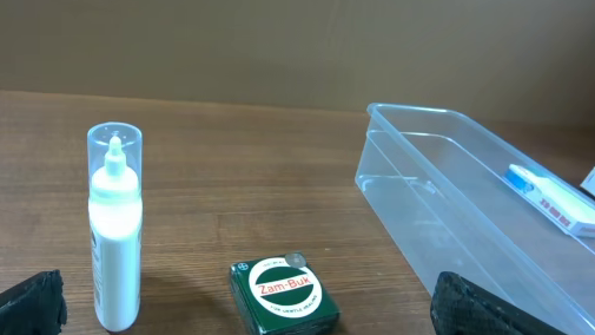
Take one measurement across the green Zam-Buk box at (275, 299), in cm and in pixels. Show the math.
Actual size ≈ 6.6 cm
Opposite edges: (239, 311), (322, 285)
Apparent size = sqrt((322 - 239)^2 + (311 - 285)^2) = 87 px
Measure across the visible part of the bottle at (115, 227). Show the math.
Actual size ≈ 2.7 cm
Opposite edges: (91, 227), (140, 227)
Apparent size = 140 - 91 = 49 px
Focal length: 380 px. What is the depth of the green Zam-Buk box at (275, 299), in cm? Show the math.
Depth = focal length * actual size / apparent size = 380 * 6.6 / 87 = 28.8 cm
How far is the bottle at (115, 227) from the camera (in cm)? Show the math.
Depth = focal length * actual size / apparent size = 380 * 2.7 / 49 = 20.9 cm
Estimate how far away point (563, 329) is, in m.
0.218
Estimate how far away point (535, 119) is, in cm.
77.8
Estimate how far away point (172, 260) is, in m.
0.324
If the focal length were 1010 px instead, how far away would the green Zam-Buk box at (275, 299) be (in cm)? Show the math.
Depth = focal length * actual size / apparent size = 1010 * 6.6 / 87 = 76.6 cm
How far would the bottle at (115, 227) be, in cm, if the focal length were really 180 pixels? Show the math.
Depth = focal length * actual size / apparent size = 180 * 2.7 / 49 = 9.9 cm
